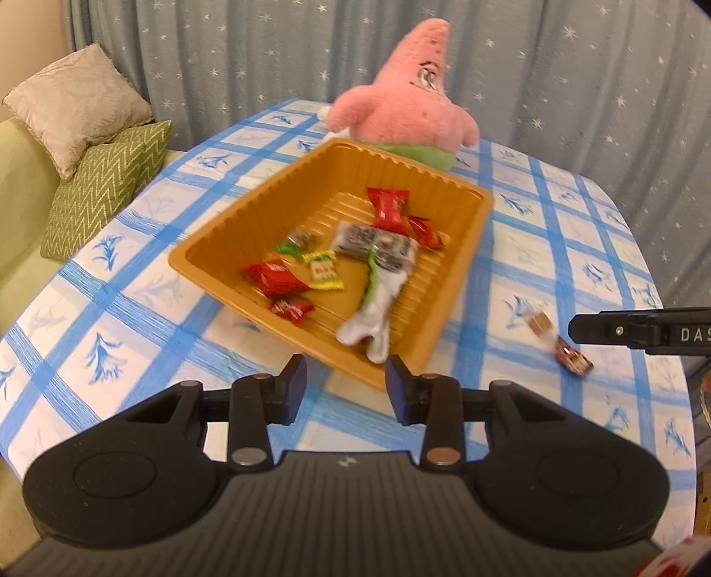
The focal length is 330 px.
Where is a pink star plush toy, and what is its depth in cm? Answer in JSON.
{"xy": [403, 113], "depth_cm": 37.6}
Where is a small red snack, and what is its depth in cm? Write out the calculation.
Pixel: (272, 277)
Opposite edges: (261, 291), (285, 267)
Size in the image = sqrt((285 - 261)**2 + (291 - 267)**2) = 34 px
Real size ~ 3.0 cm
Depth = focal length * real size / size in the image = 330 * 3.0 / 34 = 29.1 cm
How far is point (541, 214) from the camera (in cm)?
44.9
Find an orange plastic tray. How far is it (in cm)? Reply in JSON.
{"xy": [319, 191], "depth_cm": 38.9}
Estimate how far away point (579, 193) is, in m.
0.53
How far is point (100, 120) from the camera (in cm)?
72.0
